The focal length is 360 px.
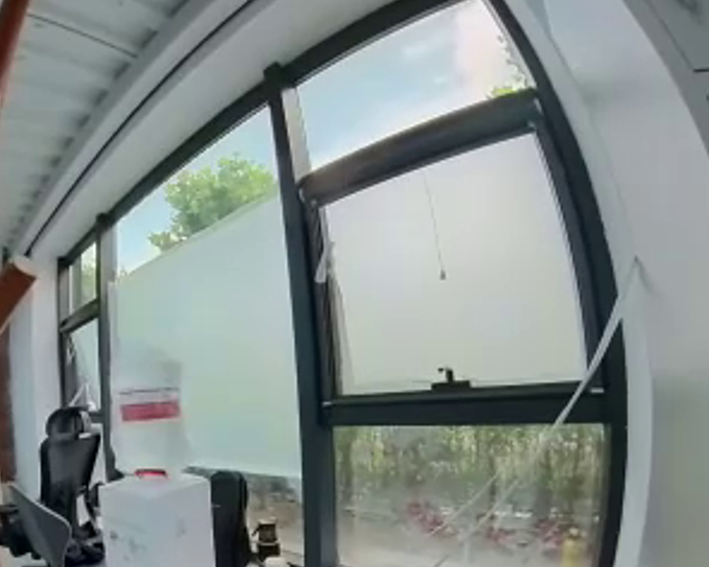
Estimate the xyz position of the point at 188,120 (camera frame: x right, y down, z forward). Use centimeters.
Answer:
(-79.3, -90.2, 181.3)

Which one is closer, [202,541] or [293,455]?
[202,541]

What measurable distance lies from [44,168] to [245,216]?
5.858ft

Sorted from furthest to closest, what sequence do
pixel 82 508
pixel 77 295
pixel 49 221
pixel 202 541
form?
pixel 77 295 → pixel 49 221 → pixel 82 508 → pixel 202 541

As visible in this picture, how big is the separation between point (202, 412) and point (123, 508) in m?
0.768

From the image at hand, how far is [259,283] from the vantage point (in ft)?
4.954

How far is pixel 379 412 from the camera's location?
1152 millimetres

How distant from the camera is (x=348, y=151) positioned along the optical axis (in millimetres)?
1470

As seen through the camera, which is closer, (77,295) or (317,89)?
(317,89)

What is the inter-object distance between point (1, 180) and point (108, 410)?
1930mm

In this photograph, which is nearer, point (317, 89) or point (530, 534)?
point (530, 534)

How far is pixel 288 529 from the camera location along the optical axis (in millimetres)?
1231

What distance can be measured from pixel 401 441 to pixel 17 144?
8.992 feet

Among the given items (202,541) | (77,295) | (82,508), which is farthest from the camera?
(77,295)

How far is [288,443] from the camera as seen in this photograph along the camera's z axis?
1.305 meters

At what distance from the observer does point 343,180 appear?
1.369 m

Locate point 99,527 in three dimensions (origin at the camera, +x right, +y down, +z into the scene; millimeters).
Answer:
(-1375, 1316, 1346)

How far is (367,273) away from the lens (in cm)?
130.0

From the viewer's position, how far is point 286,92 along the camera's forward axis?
5.257 feet

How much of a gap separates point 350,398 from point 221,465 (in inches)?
30.36

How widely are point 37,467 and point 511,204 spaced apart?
11.878 feet

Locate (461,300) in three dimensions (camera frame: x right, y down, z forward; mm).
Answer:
(317, 41, 1148)

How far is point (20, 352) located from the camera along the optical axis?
2374 mm
